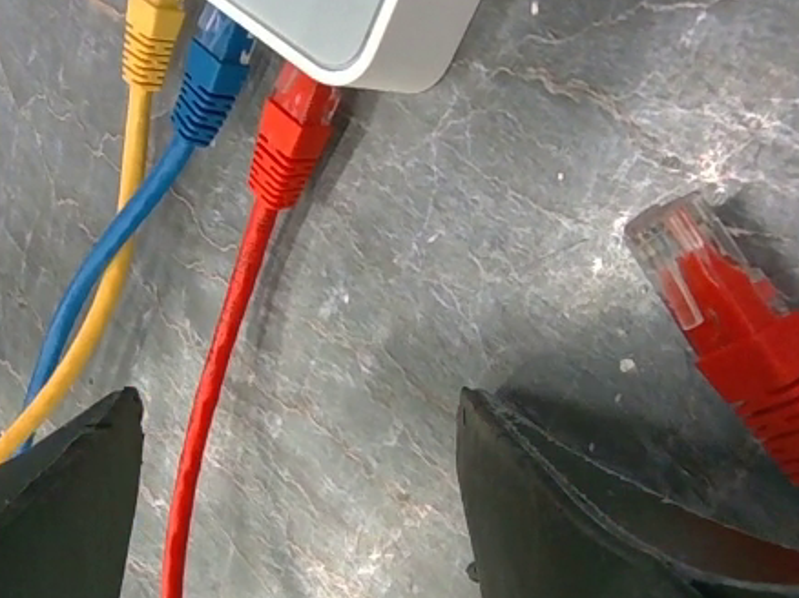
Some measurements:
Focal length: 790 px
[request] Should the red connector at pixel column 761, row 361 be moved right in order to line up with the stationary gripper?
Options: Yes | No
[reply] No
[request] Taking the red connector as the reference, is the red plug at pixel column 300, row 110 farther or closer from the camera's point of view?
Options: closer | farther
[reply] farther
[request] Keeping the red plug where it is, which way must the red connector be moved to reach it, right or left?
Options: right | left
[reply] left
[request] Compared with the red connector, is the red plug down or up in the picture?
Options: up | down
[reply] up
